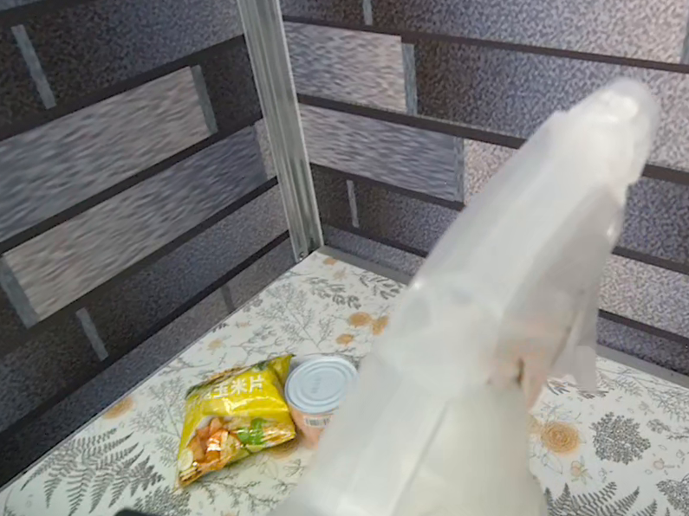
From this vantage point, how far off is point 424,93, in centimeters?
70.5 centimeters
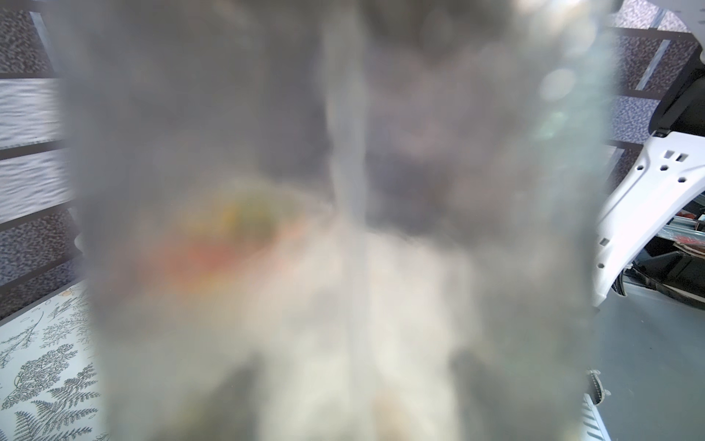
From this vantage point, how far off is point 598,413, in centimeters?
34.4 centimeters
